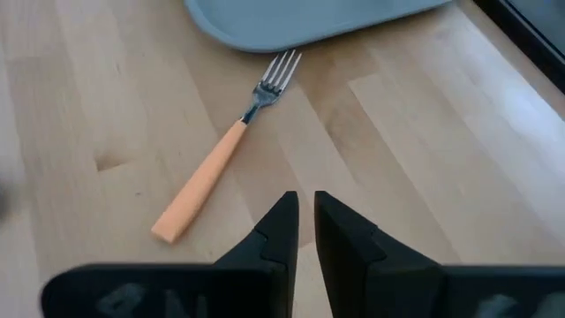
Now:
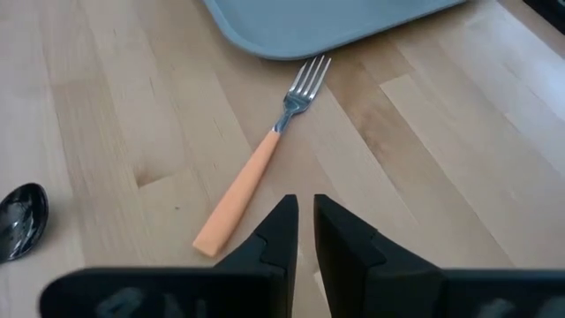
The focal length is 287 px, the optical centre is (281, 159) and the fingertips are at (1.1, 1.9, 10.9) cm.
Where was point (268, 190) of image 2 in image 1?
[233, 177]
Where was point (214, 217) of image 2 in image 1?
[176, 203]
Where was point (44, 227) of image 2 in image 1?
out of view
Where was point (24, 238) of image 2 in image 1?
out of view
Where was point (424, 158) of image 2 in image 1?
[384, 154]
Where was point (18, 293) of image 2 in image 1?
out of view
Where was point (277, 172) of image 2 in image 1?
[242, 161]
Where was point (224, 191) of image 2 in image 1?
[188, 177]
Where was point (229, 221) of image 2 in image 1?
[192, 206]
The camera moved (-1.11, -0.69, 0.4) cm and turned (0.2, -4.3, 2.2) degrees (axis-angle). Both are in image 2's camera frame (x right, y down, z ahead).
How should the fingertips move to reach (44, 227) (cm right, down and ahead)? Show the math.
In image 1: out of view, so can't triangulate
Depth by eye ≈ 19.7 cm
Right of the camera ≈ -16.5 cm
Down from the camera ≈ 4.7 cm
From the fingertips = (right, down, depth) − fingertips = (-16.5, 4.7, 19.7) − (1.1, 1.9, 10.9) = (-17.6, 2.8, 8.8) cm
Would the fingertips close on that exact spot? no
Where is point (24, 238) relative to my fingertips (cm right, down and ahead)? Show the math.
In image 1: out of view, so can't triangulate
Depth by eye ≈ 19.1 cm
Right of the camera ≈ -17.3 cm
Down from the camera ≈ 5.4 cm
From the fingertips = (right, down, depth) − fingertips = (-17.3, 5.4, 19.1) − (1.1, 1.9, 10.9) = (-18.4, 3.5, 8.2) cm
Would the fingertips close on that exact spot? no
